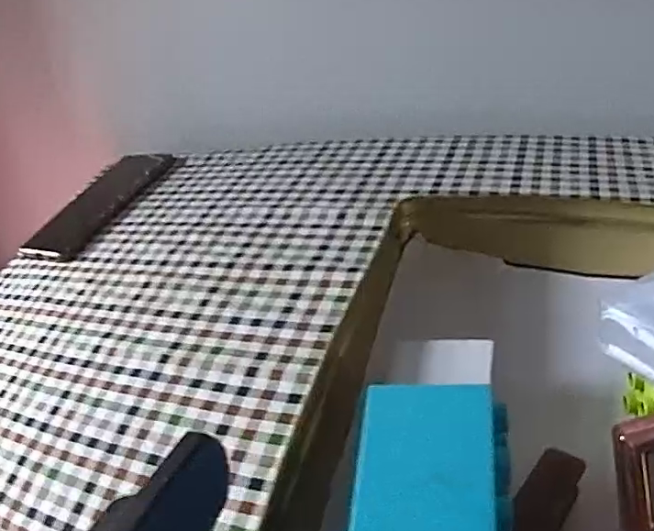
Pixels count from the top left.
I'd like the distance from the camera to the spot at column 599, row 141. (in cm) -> Close to 40.1 centimeters.
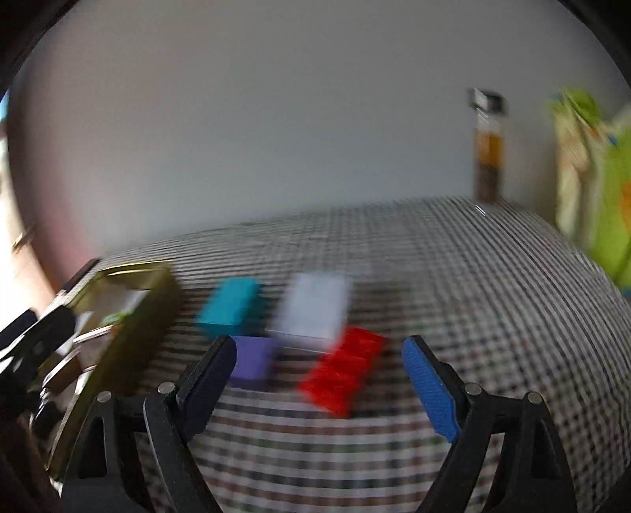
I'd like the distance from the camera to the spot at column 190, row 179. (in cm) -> Close to 40.1 centimeters.
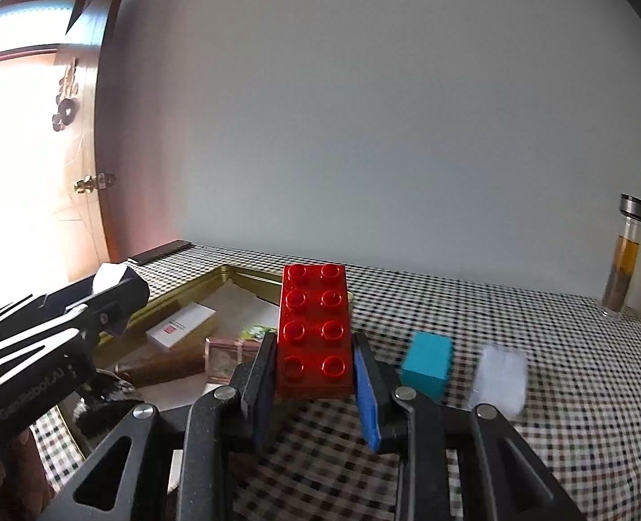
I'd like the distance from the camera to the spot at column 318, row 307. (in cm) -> Close to 12.0 centimeters.
